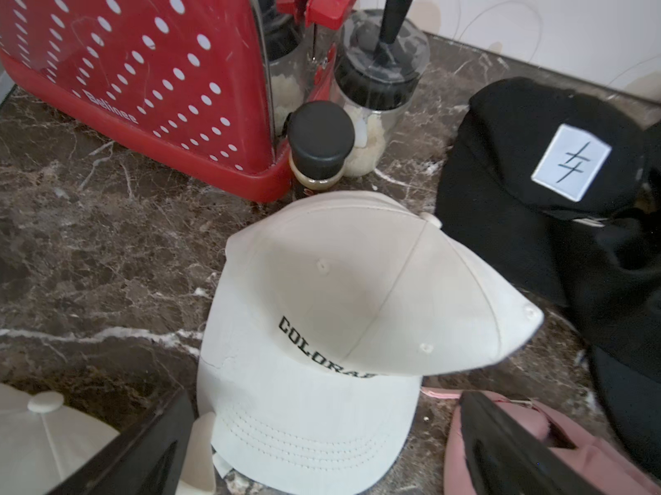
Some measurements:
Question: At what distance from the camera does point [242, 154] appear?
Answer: 7.7 inches

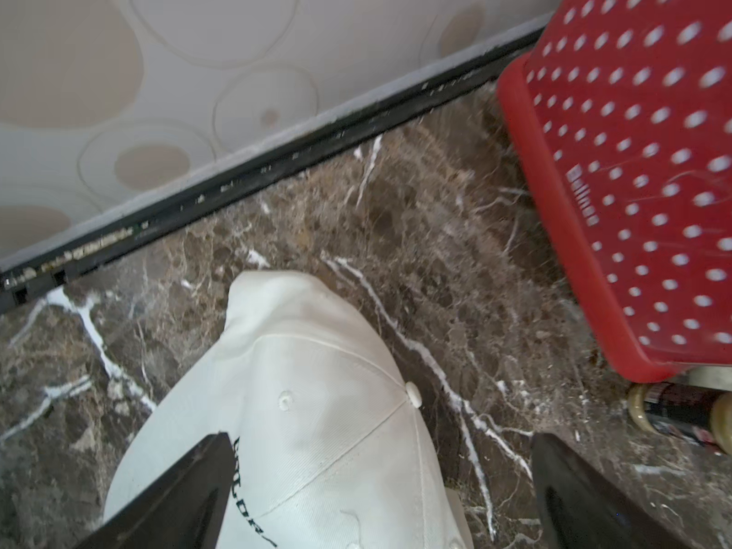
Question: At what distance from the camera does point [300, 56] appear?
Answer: 10.1 inches

